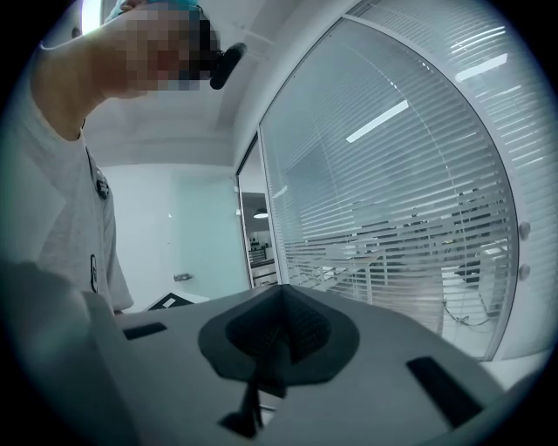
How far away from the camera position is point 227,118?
1.80 metres

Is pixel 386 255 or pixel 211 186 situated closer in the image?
pixel 386 255

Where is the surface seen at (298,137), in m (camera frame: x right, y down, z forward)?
(0.100, -0.468, 0.656)

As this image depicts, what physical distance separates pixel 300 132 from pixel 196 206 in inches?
56.21

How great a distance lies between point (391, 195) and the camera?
0.34 metres

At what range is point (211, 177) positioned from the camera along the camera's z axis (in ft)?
5.31

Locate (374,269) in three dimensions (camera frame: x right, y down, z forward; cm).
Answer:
(32.8, 16.8, 39.2)

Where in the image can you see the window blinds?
(410, 192)

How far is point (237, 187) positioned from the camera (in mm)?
1769

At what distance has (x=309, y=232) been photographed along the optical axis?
0.66 m

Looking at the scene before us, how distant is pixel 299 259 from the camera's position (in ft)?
2.39

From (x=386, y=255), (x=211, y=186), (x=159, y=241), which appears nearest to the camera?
(x=386, y=255)

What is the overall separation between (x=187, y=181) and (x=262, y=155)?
44.75 inches

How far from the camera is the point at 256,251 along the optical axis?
3.59 metres

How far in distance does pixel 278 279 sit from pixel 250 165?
1.40 m

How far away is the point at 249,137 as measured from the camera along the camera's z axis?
3.951ft

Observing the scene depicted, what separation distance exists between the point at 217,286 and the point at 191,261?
41.2cm
